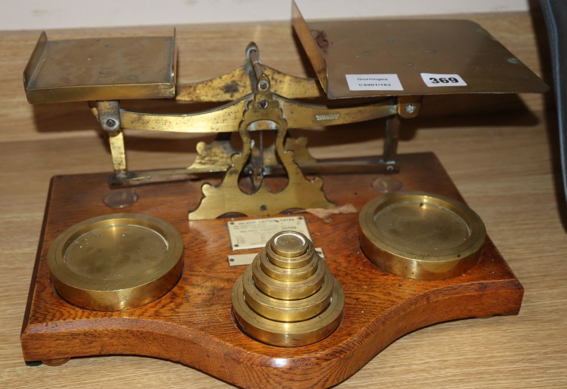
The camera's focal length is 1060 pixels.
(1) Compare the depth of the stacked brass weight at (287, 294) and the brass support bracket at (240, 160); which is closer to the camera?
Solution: stacked brass weight
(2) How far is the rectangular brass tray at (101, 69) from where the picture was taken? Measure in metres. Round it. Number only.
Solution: 0.68
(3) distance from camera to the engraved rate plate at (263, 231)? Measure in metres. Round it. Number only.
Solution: 0.70
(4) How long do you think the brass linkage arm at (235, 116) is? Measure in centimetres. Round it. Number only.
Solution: 19
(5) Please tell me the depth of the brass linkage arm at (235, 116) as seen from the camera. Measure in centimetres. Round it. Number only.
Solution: 69
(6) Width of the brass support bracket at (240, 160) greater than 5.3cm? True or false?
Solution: true
